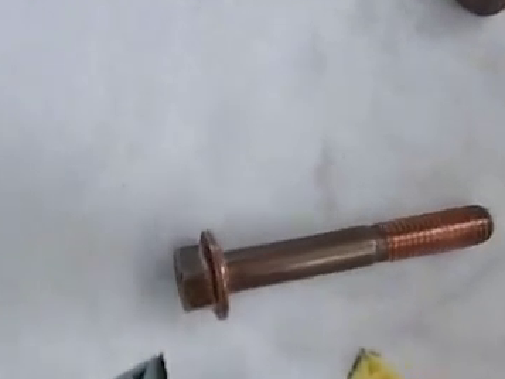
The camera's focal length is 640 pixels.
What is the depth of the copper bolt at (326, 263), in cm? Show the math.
Real size ≈ 6.6 cm
Edges: (176, 278), (445, 252)
Size in the image = √((445 − 176)² + (278 − 252)²) = 270 px
Depth = focal length × real size / size in the image = 640 × 6.6 / 270 = 15.6 cm
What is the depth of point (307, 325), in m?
0.159
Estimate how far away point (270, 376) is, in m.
0.160
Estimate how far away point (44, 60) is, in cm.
14.8
